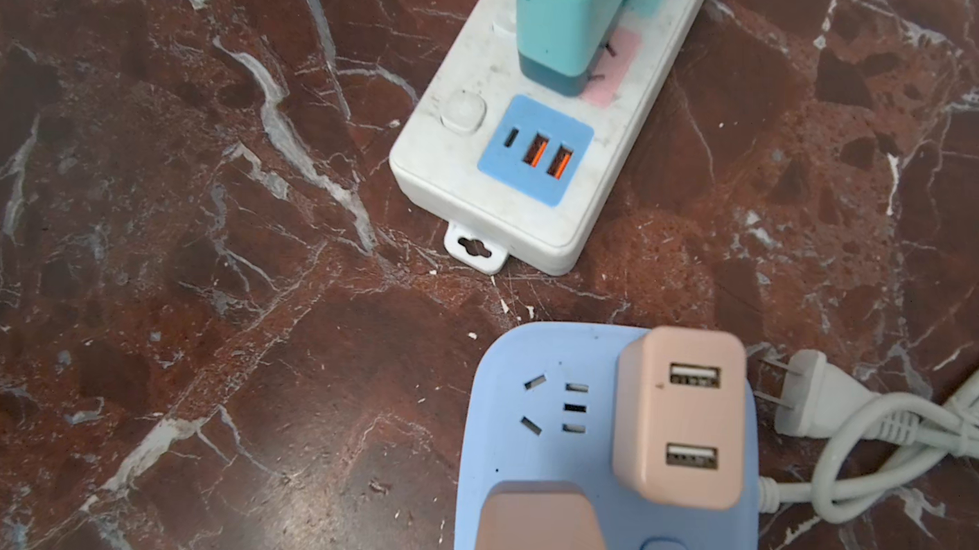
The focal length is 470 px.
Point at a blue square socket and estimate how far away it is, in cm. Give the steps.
Location: (535, 149)
Edge pixels: (496, 129), (577, 170)
Size in the image = √((577 - 496)² + (170 - 129)²) = 91 px
Physical size ≈ 3.4 cm
Depth = focal length × physical size / size in the image = 470 × 3.4 / 91 = 17.6 cm
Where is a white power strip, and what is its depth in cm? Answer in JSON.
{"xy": [504, 222], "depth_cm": 17.2}
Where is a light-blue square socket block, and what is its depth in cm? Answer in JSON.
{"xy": [549, 366], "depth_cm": 16.1}
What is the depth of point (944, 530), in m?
0.18
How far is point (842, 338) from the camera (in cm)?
19.2
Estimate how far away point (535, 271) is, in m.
0.20
